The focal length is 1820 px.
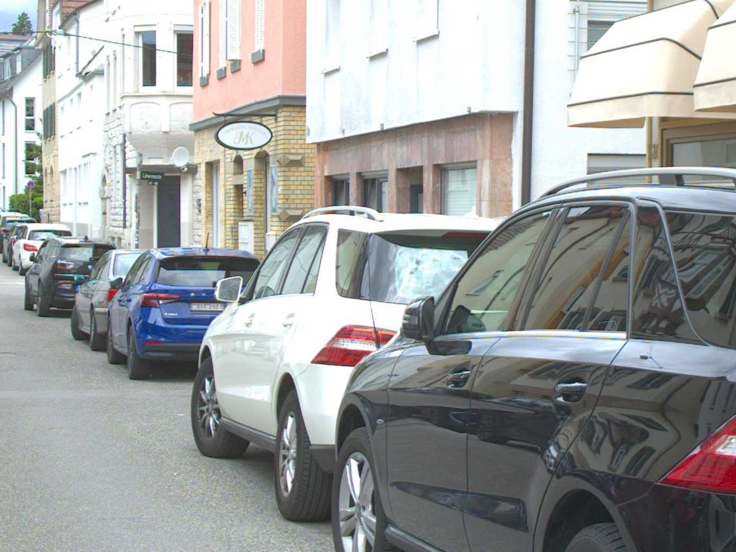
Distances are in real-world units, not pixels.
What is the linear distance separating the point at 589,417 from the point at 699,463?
32.7 inches

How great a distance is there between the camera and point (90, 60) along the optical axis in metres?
76.3

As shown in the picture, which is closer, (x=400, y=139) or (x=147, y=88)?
(x=400, y=139)

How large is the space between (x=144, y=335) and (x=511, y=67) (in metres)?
4.95

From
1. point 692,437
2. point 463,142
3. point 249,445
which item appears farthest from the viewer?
point 463,142

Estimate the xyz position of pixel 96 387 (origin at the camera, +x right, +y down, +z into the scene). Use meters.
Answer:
(-2.79, 1.13, 18.62)

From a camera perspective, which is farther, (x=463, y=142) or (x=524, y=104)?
(x=463, y=142)

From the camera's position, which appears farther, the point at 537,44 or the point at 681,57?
the point at 537,44

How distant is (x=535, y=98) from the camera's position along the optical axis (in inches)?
769

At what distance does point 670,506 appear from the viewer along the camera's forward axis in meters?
4.66

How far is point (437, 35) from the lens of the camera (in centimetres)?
2192

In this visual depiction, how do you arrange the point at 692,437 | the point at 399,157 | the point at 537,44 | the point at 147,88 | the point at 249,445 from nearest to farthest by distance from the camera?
the point at 692,437
the point at 249,445
the point at 537,44
the point at 399,157
the point at 147,88

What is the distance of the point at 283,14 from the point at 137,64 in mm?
28877

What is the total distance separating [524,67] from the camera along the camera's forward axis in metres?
19.5

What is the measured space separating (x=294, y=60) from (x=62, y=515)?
2162 cm

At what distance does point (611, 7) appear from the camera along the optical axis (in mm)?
19991

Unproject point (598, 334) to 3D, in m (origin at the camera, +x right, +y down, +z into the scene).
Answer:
(0.69, 0.17, 5.49)

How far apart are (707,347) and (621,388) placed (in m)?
0.35

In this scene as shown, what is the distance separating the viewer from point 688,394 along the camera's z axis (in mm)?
4699

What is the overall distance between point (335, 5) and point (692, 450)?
23.2 meters

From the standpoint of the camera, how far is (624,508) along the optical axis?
4925 millimetres

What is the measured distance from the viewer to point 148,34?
5327 centimetres

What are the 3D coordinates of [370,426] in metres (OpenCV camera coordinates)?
(0.01, 0.67, 8.20)
